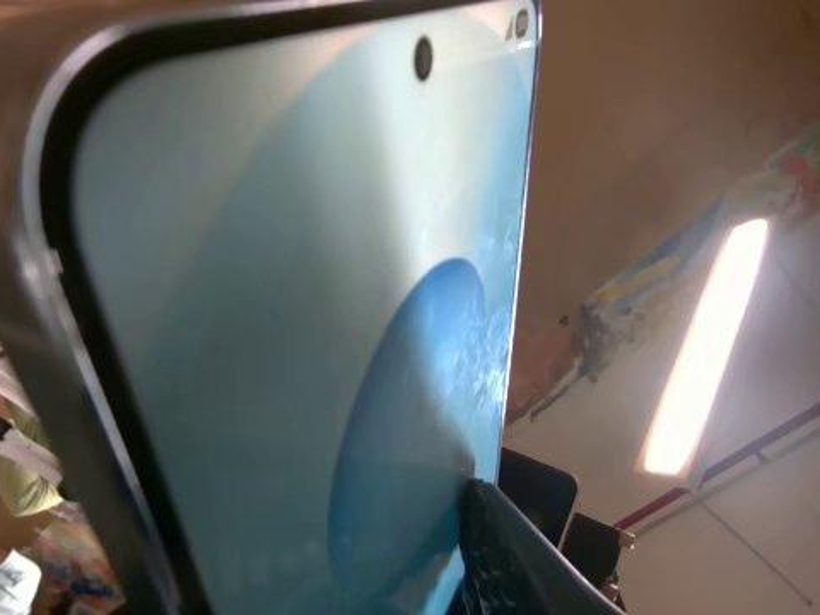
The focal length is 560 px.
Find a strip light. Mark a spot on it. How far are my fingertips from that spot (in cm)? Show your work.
Where the fingertips would meet: at (374, 505), depth ~ 9.5 cm
Strip light: at (692, 385), depth ~ 187.1 cm
Forward = object depth - fingertip depth = 187.1 - 9.5 = 177.6 cm
Right of the fingertips ~ 106.3 cm
Down from the fingertips ~ 22.4 cm
Total distance = sqrt(forward**2 + right**2 + down**2) = sqrt(177.6**2 + 106.3**2 + 22.4**2) = 208.2 cm
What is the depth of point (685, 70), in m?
0.77
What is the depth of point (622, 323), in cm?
276.4
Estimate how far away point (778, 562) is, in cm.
199.4
